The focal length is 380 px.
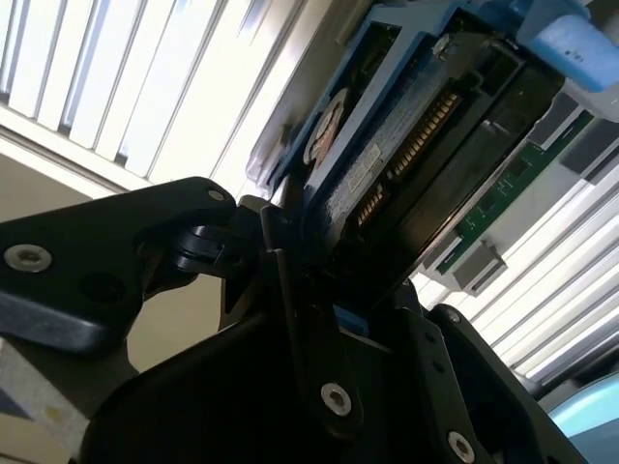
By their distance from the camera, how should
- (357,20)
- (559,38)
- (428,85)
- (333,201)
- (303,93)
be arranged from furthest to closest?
1. (303,93)
2. (357,20)
3. (333,201)
4. (428,85)
5. (559,38)

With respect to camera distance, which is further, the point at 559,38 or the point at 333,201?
the point at 333,201

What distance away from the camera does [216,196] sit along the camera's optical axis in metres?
0.11

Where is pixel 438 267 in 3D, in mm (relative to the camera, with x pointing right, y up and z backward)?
(96, -28, -282)

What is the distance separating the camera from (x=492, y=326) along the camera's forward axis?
0.35m

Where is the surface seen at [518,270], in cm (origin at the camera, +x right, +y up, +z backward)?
(17.4, -3.3, -31.3)

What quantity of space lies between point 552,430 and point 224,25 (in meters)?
0.25

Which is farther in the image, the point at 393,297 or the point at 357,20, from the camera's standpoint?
the point at 357,20

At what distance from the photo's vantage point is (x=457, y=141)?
0.310 ft

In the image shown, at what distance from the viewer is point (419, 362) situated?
8.5 cm

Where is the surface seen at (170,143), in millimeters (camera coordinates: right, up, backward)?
(-97, 61, -270)

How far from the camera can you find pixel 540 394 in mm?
392

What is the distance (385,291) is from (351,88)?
9.9 centimetres

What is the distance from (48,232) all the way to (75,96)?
0.755 feet

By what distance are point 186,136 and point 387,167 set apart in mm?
200

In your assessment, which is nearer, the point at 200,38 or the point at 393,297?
the point at 393,297

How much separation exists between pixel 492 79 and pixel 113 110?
25.0 centimetres

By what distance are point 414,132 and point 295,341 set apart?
0.203ft

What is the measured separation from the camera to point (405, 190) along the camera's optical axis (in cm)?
10.3

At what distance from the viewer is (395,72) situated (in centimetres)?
11.8

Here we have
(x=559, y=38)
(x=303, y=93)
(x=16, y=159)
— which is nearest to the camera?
(x=559, y=38)

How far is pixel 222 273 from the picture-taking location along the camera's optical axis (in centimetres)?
11.0

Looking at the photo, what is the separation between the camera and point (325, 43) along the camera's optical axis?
0.23 metres
